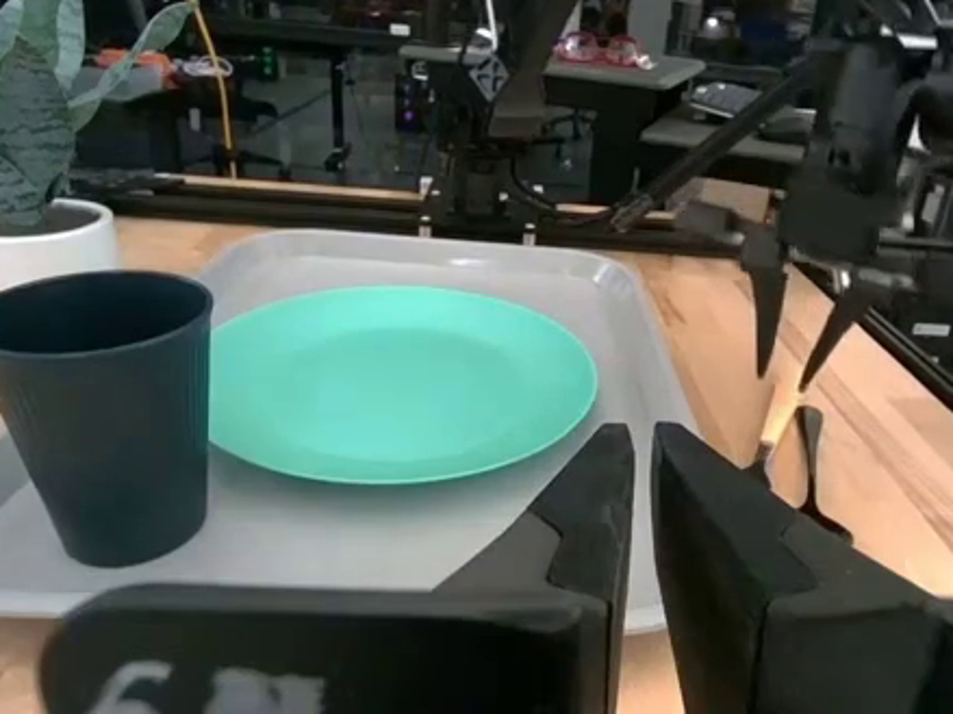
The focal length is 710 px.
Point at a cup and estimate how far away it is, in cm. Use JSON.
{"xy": [124, 363], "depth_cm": 24.9}
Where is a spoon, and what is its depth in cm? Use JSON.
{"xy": [810, 417], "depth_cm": 47.1}
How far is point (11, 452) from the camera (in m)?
0.32
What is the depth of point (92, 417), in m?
0.25
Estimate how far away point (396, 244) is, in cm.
65.3
